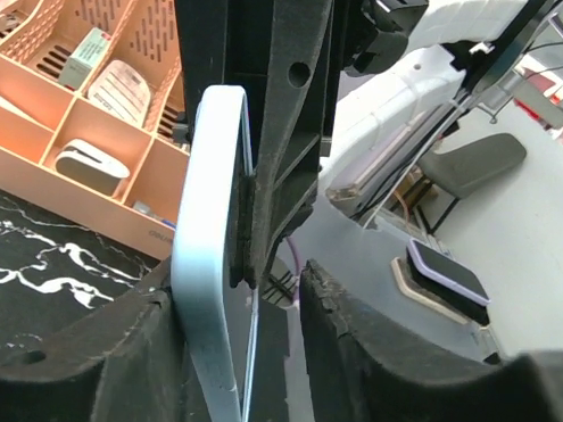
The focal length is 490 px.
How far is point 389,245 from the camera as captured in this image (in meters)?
0.864

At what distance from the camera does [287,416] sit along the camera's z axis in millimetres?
448

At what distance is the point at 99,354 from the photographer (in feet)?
0.239

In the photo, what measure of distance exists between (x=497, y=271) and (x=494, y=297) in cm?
14.8

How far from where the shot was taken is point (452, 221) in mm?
3105

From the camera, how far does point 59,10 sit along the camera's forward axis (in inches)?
24.12

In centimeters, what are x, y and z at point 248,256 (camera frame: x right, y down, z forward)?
(-1.2, 1.6, 17.8)

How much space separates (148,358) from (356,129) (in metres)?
0.421

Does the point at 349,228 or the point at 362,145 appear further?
the point at 349,228

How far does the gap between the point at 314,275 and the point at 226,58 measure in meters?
0.103

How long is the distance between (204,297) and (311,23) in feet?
0.383

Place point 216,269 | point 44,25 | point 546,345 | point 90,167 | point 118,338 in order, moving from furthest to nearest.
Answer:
point 546,345, point 44,25, point 90,167, point 216,269, point 118,338

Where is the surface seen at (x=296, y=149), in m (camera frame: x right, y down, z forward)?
(0.006, -0.026, 0.210)

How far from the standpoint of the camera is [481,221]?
292.0 cm

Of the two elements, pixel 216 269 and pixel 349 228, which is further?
pixel 349 228

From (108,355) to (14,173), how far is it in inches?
16.19

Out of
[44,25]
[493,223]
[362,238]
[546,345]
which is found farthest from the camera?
[493,223]

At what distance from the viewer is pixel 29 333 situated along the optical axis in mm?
352

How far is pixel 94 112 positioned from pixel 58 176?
72 mm

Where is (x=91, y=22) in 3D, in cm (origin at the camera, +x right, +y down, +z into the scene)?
(-25.7, -25.6, 64.6)

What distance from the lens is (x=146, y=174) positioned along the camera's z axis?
19.20 inches

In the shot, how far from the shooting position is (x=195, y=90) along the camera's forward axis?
0.629 ft

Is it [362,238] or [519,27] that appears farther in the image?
[362,238]
